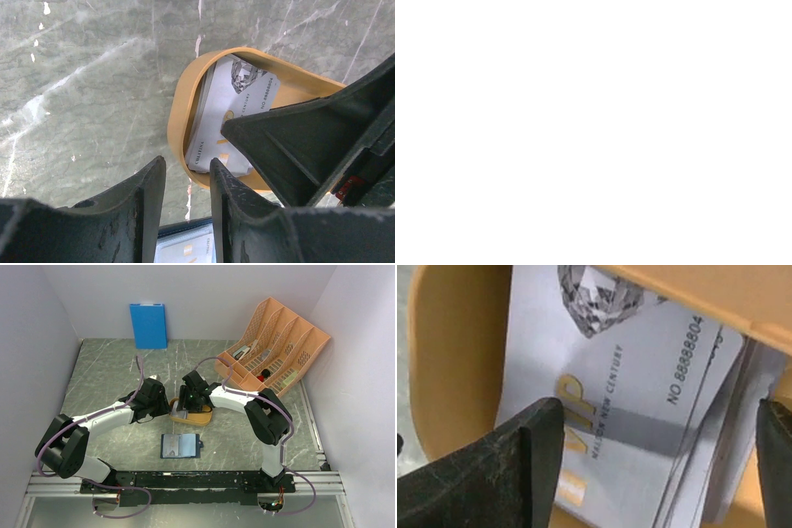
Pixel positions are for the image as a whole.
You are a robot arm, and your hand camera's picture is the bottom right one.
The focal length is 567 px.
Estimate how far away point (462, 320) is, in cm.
14.9
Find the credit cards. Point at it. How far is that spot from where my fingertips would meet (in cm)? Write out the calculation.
Where the fingertips would meet: pixel (659, 415), depth ~ 14.9 cm
Credit cards: pixel (627, 399), depth ~ 14.0 cm
Ahead = object depth - fingertip depth = 14.0 - 14.9 = -0.9 cm
Right of the fingertips ~ -0.8 cm
Down from the fingertips ~ -0.5 cm
Total distance = sqrt(ahead**2 + right**2 + down**2) = sqrt((-0.9)**2 + (-0.8)**2 + (-0.5)**2) = 1.3 cm
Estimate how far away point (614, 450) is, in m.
0.149
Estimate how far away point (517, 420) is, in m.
0.127
